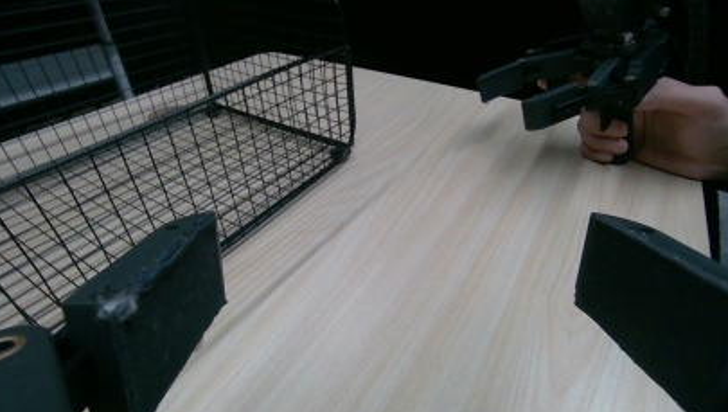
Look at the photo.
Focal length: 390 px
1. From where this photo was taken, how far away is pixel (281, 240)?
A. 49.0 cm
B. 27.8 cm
B
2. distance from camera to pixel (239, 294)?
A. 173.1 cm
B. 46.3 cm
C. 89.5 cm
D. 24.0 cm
D
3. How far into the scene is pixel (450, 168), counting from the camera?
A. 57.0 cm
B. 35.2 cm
B
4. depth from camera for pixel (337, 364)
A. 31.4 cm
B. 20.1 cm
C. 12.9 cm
B
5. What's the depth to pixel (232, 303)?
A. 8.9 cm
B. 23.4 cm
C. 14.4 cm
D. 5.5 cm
B
